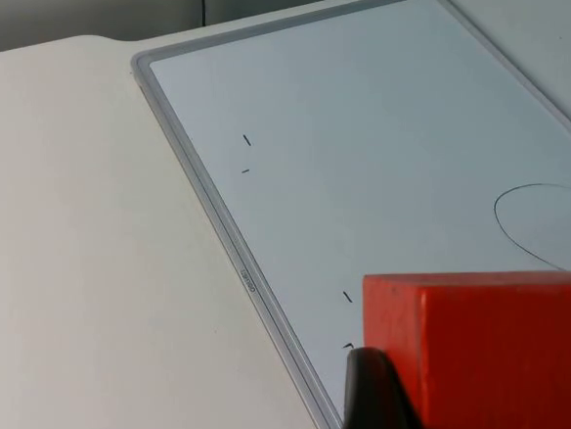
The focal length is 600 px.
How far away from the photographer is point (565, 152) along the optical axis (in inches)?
23.75

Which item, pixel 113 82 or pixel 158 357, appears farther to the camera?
pixel 113 82

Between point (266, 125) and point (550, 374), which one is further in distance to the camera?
point (266, 125)

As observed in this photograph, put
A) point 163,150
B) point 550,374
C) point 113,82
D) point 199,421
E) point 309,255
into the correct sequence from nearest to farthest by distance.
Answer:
point 550,374, point 199,421, point 309,255, point 163,150, point 113,82

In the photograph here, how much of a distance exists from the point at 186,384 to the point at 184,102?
286mm

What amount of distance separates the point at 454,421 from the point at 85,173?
49.1cm

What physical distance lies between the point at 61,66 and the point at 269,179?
0.834ft

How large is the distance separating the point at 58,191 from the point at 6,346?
0.144m

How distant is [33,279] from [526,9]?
25.66 inches

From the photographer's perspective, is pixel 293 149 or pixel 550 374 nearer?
pixel 550 374

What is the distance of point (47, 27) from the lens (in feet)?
2.221

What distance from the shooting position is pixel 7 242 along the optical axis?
1.612 feet

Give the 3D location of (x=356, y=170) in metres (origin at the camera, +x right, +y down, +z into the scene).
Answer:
(0.067, -0.041, 0.564)

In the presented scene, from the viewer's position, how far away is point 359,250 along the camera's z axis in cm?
51.1

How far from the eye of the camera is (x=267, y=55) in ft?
2.135

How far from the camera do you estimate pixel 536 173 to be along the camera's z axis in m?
0.582

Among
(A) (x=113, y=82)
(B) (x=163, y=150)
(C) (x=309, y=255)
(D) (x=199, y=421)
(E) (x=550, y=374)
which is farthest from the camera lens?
(A) (x=113, y=82)

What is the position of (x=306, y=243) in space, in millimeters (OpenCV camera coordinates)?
(18, 25, 510)

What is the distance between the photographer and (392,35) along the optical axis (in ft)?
2.265

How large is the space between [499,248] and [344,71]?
25.1 centimetres

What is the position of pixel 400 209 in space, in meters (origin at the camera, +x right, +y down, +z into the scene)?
(0.104, -0.005, 0.541)

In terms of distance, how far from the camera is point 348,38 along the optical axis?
0.679 meters

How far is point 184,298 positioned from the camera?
1.558ft
